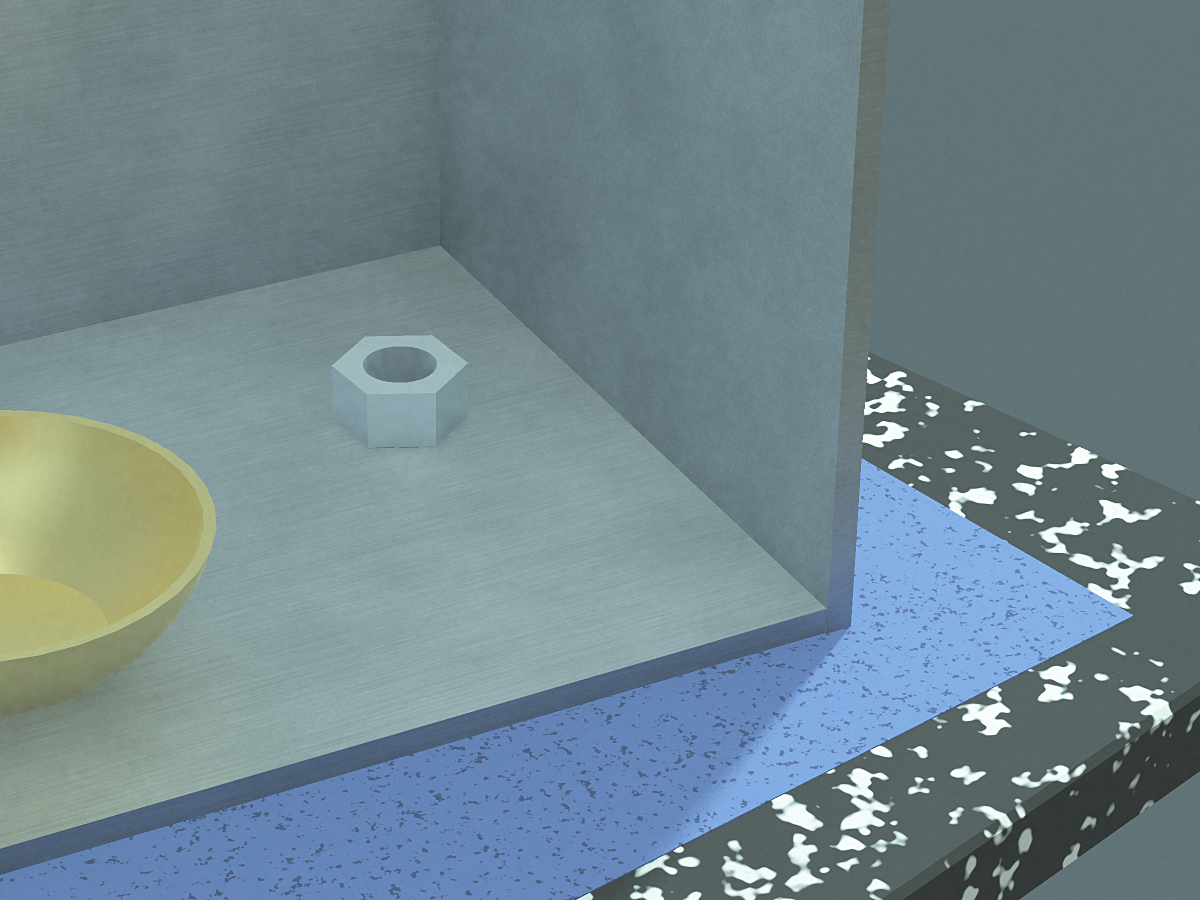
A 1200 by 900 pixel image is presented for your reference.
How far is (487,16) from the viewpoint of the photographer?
101.6cm

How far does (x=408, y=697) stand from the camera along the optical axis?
2.886 ft

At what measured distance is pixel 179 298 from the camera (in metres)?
1.05

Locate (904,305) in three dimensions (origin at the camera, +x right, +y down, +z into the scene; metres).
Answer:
(0.254, -0.120, 3.021)

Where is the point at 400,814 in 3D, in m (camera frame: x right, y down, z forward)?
(-0.047, 0.086, 0.851)

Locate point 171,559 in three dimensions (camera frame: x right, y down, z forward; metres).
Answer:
(-0.106, 0.027, 0.895)

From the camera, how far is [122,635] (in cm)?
84.1

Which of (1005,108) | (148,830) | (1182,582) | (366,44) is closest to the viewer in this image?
(148,830)

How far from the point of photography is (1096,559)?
3.128 feet

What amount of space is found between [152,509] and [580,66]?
0.560 ft

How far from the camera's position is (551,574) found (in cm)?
92.8

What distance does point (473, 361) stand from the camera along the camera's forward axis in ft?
3.36

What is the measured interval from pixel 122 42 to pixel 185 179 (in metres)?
0.05

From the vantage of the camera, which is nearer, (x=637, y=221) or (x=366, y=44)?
(x=637, y=221)

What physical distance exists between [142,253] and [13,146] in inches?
2.17

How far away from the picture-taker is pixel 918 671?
2.973 feet

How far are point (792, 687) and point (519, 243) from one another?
0.19 metres

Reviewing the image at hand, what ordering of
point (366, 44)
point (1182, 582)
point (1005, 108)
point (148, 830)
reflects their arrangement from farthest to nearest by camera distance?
point (1005, 108) → point (366, 44) → point (1182, 582) → point (148, 830)

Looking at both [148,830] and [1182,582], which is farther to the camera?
[1182,582]

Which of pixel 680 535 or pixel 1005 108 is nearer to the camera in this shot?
pixel 680 535

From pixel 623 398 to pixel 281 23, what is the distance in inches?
5.73

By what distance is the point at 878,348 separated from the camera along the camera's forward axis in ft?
9.70

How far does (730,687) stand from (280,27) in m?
0.25
